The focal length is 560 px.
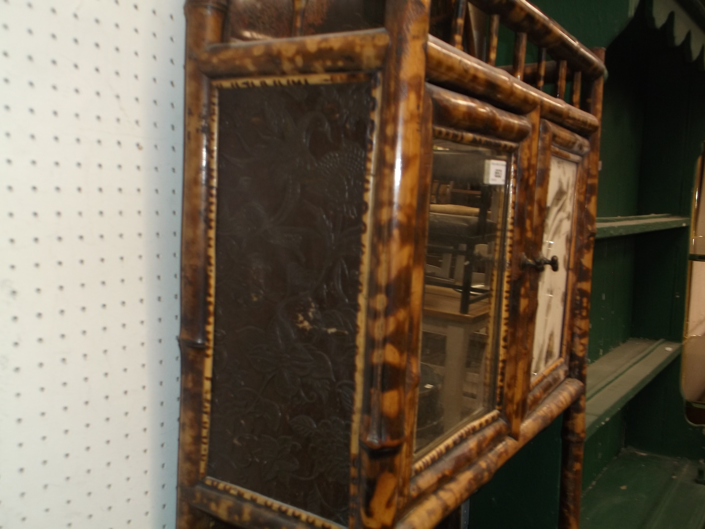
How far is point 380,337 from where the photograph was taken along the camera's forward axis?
62 centimetres

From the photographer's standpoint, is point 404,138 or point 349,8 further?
point 349,8

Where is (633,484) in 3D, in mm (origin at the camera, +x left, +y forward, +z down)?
(-1056, 2111, 828)

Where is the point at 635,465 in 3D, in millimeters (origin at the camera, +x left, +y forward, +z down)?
(-1168, 2314, 826)

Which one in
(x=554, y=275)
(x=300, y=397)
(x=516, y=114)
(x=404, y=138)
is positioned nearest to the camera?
(x=404, y=138)

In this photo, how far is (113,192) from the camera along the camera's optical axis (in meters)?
0.75

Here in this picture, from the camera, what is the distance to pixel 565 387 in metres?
1.22

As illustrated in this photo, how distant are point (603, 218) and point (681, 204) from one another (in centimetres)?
76

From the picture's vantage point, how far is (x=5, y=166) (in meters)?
0.64

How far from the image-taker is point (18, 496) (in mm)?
686

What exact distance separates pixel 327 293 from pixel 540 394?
62 cm

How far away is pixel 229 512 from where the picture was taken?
0.76 metres

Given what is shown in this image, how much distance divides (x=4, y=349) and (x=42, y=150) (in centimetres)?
24

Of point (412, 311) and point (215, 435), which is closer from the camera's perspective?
point (412, 311)

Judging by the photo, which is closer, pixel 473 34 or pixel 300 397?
pixel 300 397

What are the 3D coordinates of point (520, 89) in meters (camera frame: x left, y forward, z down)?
(-0.24, 0.82, -0.25)

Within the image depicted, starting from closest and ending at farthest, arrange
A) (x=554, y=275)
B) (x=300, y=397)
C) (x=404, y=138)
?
(x=404, y=138) → (x=300, y=397) → (x=554, y=275)

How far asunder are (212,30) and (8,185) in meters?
0.32

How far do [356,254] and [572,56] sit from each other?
0.74 metres

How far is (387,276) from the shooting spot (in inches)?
24.2

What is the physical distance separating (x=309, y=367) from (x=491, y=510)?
1.09 m

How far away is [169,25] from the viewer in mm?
802

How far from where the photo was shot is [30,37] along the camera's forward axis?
65cm
